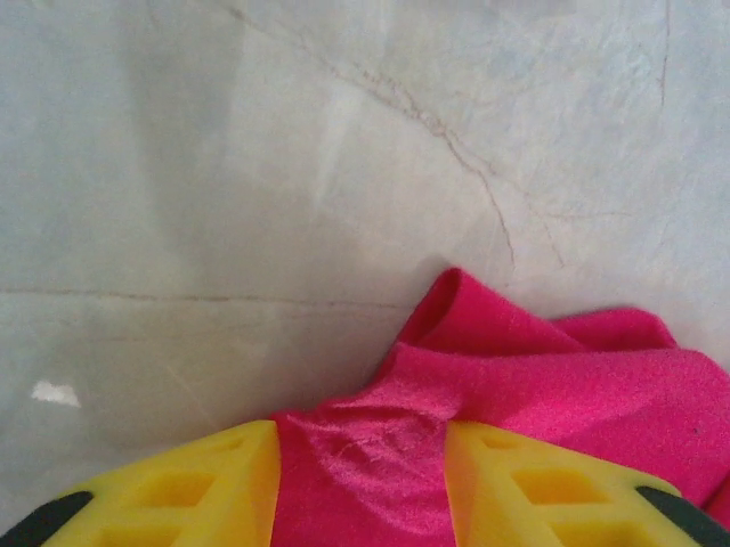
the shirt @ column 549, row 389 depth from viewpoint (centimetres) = 10
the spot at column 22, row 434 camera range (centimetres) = 8
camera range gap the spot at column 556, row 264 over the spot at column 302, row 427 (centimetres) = 2
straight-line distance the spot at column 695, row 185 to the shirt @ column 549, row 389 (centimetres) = 8
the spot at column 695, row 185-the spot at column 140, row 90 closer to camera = spot at column 140, row 90
